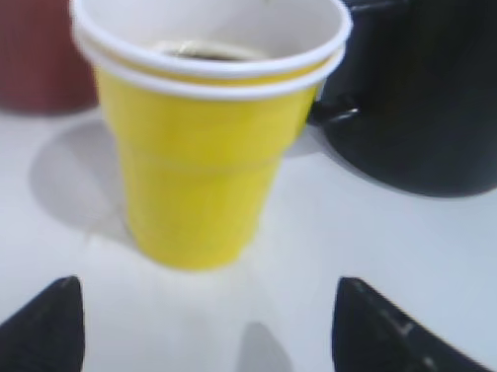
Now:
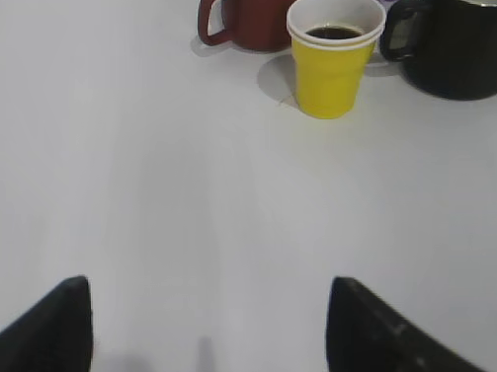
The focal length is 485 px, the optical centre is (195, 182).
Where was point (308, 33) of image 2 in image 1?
[142, 60]
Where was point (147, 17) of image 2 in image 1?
out of view
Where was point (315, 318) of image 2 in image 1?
out of view
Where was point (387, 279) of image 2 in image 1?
out of view
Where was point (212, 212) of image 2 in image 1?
out of view
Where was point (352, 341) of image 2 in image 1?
on the gripper
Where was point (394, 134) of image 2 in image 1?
hidden
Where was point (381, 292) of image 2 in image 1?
out of view
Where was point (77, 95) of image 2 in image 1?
out of view
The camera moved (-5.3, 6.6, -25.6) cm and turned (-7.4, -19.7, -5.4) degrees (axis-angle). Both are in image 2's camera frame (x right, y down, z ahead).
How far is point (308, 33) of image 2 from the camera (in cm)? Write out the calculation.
In image 1: (142, 60)
Lens distortion: small
Corrected for the turn = (142, 60) rotated by (7.4, 19.7, 5.4) degrees = (328, -11)
Shift in y = -11 - 33 = -44 px
Pixels from centre = -11 - 182 = -193 px
Depth = (focal length · move down - pixels from centre · move ahead) / shift = (485 · 6.6 - (-193) · (-25.6)) / (-44) = (3201 - 4940.8) / (-44) = -1739.8 / (-44) = 39.5 cm
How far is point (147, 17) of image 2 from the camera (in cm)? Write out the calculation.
In image 1: out of view, so can't triangulate
Estimated depth ≈ 54.6 cm
